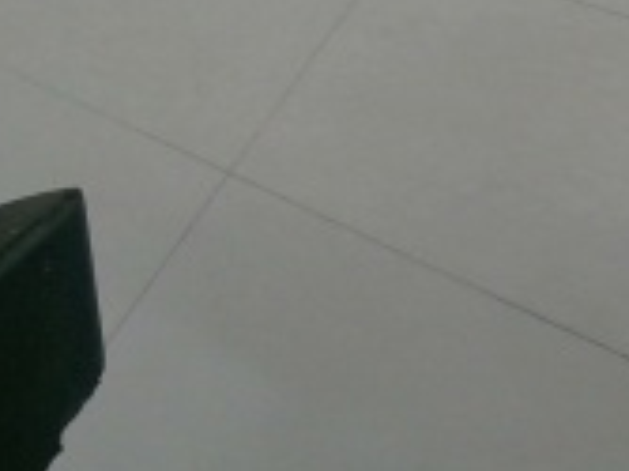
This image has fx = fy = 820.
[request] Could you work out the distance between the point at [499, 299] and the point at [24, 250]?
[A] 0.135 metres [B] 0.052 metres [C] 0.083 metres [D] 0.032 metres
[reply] A
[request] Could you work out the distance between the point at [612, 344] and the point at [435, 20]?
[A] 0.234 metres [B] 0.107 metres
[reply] B
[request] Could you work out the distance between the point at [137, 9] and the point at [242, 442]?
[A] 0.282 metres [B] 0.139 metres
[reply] B
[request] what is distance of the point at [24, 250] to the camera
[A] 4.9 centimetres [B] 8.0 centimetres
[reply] B
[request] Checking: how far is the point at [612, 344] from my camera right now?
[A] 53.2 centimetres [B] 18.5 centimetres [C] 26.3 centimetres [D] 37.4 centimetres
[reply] B
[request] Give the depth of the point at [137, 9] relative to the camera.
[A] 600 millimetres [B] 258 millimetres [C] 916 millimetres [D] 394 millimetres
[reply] B
